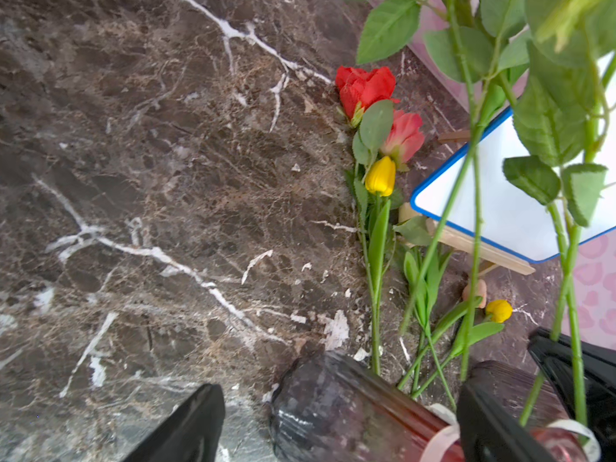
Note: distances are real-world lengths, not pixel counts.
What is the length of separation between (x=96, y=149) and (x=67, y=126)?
2.2 centimetres

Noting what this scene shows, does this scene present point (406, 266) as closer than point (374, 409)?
No

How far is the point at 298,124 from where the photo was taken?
33.4 centimetres

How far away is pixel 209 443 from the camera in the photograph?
0.087 metres

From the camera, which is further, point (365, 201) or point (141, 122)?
point (365, 201)

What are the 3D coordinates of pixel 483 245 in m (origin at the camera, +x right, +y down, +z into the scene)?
(0.220, 0.017, 0.342)

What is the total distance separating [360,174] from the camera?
1.155 feet

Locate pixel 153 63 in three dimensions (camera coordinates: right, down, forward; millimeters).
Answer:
(-131, -135, 269)

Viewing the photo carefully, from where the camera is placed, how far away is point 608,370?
18.2 cm

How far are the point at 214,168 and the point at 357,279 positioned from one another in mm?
193

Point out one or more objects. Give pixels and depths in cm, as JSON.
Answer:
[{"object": "yellow tulip", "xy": [381, 178], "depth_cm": 33.4}, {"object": "pink bloom", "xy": [404, 137], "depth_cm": 36.2}]

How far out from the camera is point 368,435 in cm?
18.5

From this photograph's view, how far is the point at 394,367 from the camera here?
1.175 feet

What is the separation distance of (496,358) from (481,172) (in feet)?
1.247

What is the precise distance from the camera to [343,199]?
13.82 inches

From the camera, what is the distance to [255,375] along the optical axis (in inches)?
10.80

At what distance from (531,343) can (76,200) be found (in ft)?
1.182

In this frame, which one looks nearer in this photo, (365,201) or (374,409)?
(374,409)
